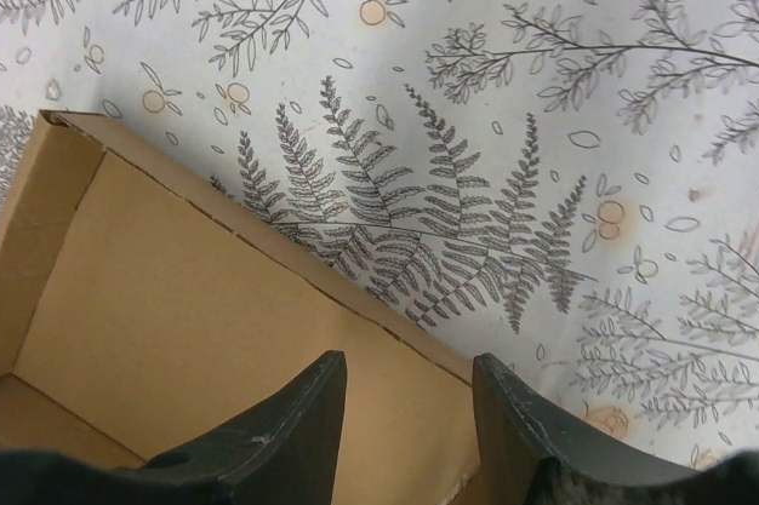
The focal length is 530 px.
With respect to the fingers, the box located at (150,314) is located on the left.
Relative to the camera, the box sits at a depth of 22.0 cm.
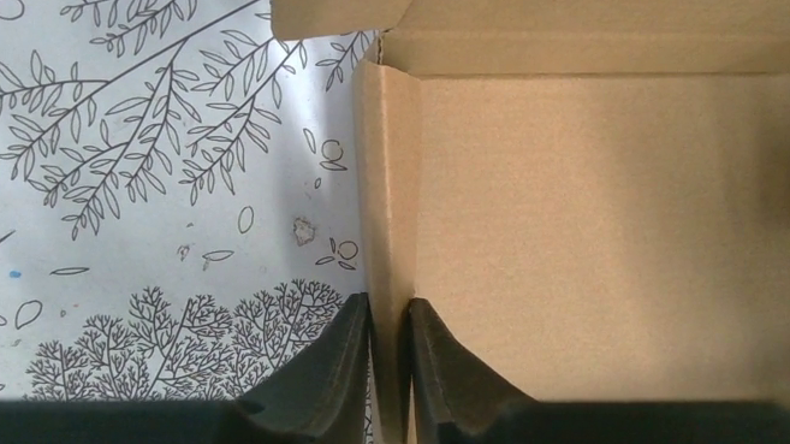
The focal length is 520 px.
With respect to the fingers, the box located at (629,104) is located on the right.
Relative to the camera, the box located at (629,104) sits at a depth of 16.3 cm.
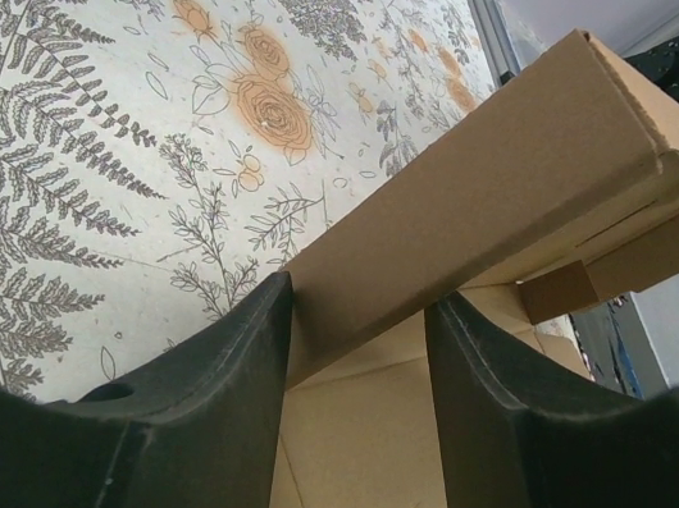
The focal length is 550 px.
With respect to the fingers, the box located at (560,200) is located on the right.
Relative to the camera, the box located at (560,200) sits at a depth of 10.1 cm.
